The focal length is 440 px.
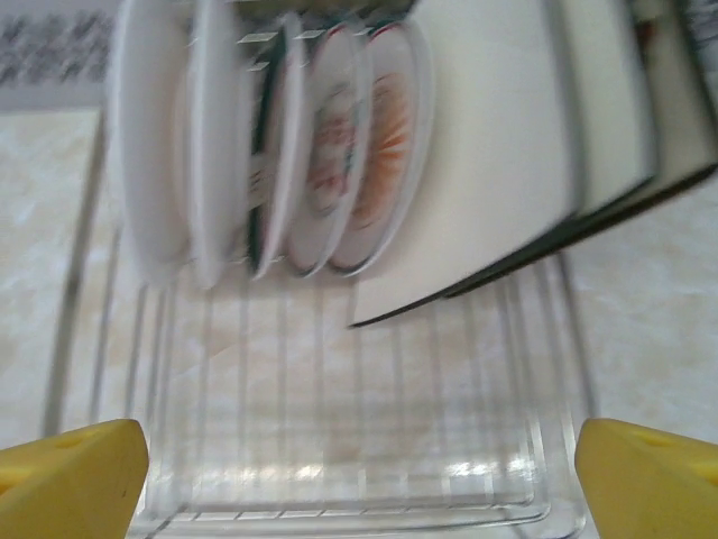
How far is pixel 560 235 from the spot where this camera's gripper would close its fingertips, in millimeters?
127

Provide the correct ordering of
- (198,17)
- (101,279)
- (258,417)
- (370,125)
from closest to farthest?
1. (198,17)
2. (370,125)
3. (258,417)
4. (101,279)

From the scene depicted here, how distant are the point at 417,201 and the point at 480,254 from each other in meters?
0.069

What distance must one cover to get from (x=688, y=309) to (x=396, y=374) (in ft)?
0.832

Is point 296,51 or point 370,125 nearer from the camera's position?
point 296,51

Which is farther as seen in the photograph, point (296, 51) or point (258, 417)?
point (258, 417)

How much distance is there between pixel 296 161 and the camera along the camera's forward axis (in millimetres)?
242

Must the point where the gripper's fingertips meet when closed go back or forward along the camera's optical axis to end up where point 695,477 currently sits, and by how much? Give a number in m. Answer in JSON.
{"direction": "back", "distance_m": 0.026}

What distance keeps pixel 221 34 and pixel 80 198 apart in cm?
28.1

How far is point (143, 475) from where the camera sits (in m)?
0.094

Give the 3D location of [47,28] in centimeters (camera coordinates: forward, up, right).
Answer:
(36.4, 20.5, -26.0)

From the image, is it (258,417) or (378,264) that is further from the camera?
(258,417)

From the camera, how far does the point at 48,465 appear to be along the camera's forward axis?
0.070m

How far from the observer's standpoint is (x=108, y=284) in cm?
39.2

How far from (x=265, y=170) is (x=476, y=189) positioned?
129mm

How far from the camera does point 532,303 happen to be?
376 millimetres

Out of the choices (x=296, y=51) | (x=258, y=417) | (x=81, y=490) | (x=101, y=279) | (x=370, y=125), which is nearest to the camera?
(x=81, y=490)

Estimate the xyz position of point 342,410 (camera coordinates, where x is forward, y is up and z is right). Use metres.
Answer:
(0.354, -0.109, -0.013)

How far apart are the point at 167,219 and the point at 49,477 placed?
0.672 ft

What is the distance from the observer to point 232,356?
370mm

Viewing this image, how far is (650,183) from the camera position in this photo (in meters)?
0.167

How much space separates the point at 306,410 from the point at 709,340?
337mm

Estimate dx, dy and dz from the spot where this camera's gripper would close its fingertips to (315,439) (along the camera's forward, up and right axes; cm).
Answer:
(25.4, -9.5, -3.5)

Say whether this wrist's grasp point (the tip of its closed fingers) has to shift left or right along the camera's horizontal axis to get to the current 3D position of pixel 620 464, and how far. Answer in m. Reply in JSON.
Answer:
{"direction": "right", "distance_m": 0.047}

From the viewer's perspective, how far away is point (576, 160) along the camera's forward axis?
0.571 feet

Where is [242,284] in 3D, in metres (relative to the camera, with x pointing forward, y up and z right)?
(0.389, -0.009, -0.102)

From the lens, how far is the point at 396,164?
0.916ft
